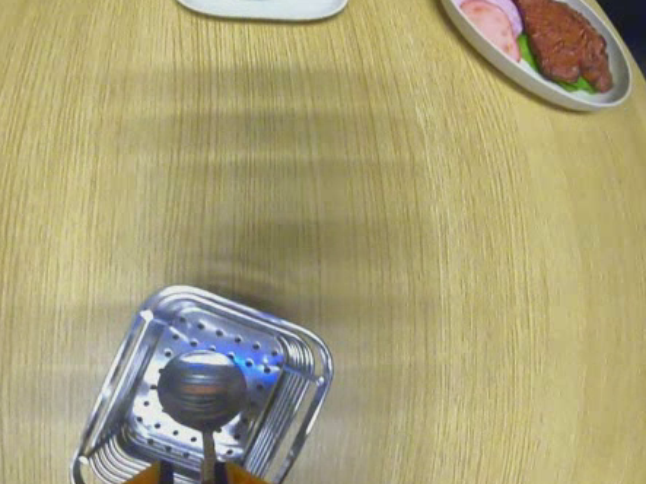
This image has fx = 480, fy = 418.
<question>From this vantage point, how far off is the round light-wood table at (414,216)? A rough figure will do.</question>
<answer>About 30 cm.</answer>
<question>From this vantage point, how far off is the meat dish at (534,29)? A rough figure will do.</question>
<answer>About 34 cm.</answer>
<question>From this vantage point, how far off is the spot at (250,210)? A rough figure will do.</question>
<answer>About 28 cm.</answer>
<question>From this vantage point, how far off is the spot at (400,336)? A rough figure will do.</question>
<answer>About 28 cm.</answer>
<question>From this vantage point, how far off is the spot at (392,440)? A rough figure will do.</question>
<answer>About 26 cm.</answer>
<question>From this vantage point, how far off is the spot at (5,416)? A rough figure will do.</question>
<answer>About 22 cm.</answer>
